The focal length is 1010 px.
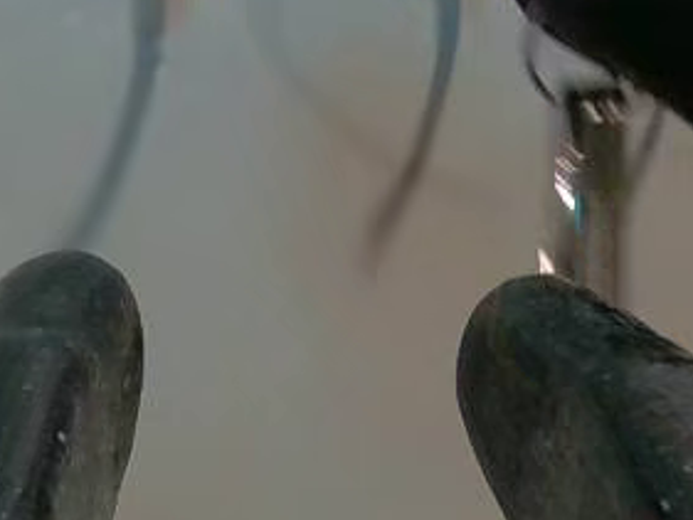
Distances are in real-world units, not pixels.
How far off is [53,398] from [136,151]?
4.20 inches

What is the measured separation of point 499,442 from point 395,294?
0.350 feet

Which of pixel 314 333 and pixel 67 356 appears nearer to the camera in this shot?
pixel 67 356

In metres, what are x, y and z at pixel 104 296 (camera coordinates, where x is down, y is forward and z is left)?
(0.004, 0.096, 0.023)

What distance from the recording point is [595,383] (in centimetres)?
8.0

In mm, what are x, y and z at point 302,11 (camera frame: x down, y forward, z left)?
(-45, 183, 8)

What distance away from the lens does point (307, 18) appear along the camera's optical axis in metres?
0.184

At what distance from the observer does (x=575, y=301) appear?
9.6 centimetres

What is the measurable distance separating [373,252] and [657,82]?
0.080 m

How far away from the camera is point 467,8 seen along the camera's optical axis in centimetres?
20.2

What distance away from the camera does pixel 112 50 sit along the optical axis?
0.545 ft

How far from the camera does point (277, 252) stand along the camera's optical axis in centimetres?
18.9

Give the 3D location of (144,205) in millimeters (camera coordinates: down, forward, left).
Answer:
(-10, 174, 35)

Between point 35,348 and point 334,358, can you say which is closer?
point 35,348

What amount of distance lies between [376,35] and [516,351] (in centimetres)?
11.0

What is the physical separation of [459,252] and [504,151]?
2.3 centimetres

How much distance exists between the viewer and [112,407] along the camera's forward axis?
0.088 metres

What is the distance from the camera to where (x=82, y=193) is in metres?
0.168

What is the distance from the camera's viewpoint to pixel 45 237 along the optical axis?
0.547 feet

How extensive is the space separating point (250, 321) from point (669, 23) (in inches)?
3.68
